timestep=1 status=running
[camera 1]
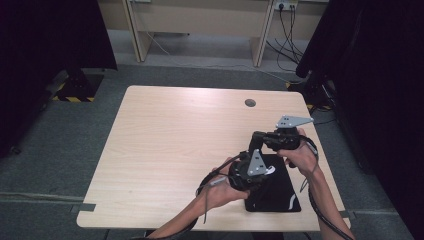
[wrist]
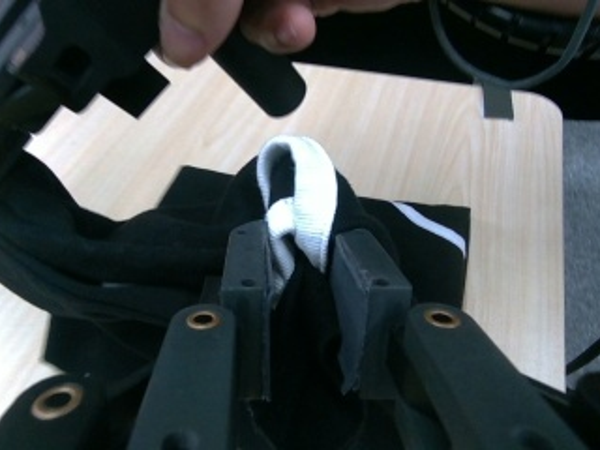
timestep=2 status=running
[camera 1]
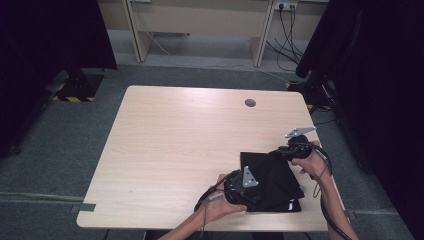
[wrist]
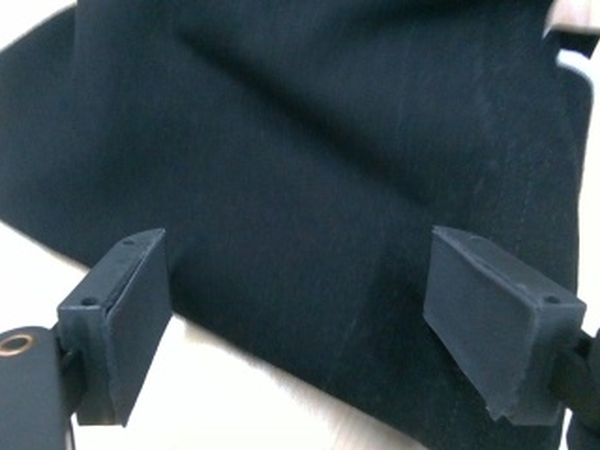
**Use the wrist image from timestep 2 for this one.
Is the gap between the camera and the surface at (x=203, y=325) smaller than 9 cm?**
no

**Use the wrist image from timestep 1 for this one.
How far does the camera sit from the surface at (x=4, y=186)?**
12.6 cm

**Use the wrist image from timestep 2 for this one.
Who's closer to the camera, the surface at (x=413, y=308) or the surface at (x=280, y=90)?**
the surface at (x=413, y=308)

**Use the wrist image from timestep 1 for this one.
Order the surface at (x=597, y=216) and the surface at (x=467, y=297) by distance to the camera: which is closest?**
the surface at (x=467, y=297)

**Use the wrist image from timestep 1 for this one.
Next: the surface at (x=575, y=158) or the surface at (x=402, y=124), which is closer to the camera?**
the surface at (x=402, y=124)

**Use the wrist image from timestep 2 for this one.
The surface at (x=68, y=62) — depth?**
16.0 cm

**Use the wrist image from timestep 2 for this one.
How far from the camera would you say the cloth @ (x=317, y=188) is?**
13.9 cm

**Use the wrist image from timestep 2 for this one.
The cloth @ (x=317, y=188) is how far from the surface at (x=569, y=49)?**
13.1 cm

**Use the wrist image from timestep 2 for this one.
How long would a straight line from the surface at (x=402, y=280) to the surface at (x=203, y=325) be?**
5.9 cm

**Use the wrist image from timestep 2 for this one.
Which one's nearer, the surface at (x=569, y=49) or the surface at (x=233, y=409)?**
the surface at (x=233, y=409)

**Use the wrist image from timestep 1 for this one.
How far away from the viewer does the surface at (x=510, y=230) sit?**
27.1 cm

